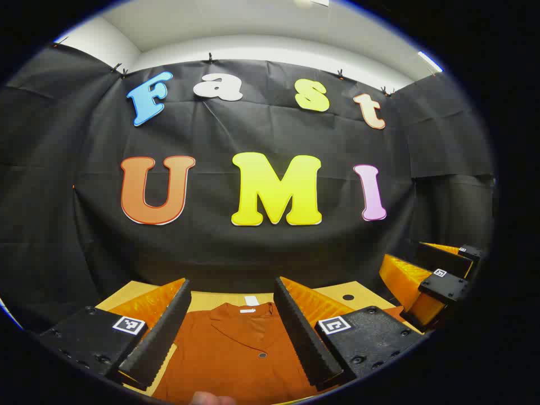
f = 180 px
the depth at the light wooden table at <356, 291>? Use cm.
That's 69.3 centimeters.
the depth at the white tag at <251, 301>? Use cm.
That's 64.9 centimeters.
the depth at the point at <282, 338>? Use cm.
That's 38.8 centimeters.
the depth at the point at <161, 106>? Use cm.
That's 60.9 centimeters.
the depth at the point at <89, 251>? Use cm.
That's 48.6 centimeters.
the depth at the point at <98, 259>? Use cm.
That's 50.7 centimeters.
